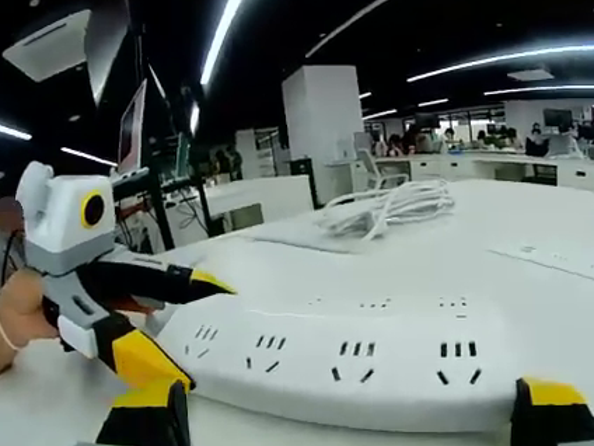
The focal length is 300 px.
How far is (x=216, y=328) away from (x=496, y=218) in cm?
41.8

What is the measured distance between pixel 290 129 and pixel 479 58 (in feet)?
11.339

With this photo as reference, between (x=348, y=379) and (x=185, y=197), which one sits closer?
(x=348, y=379)

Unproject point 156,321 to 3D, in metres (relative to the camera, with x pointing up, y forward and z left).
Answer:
(-0.089, 0.253, 0.140)

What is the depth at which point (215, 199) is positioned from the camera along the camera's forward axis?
1.986 metres

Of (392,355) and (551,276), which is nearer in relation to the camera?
(392,355)

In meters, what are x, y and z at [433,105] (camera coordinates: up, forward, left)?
(2.393, 5.068, -2.564)

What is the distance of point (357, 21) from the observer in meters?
3.297

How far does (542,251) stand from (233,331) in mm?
304

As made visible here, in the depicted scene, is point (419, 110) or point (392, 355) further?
point (419, 110)

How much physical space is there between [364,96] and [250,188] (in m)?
4.394

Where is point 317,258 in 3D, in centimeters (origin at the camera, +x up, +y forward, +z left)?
(-4.2, 34.8, -2.4)

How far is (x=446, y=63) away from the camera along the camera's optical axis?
4038 millimetres

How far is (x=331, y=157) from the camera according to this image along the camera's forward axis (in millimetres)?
4604

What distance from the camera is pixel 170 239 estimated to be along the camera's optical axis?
3.088ft

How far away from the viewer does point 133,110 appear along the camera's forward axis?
744 millimetres

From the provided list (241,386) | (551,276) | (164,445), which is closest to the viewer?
(164,445)

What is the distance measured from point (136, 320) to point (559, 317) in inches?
14.49

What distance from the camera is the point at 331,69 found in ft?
14.791

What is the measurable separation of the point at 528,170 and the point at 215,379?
10.647 ft

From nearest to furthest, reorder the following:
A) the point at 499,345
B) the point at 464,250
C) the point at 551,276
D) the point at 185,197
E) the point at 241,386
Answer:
1. the point at 499,345
2. the point at 241,386
3. the point at 551,276
4. the point at 464,250
5. the point at 185,197

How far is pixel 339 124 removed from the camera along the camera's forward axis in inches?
181.66

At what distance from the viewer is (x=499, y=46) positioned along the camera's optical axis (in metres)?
3.200
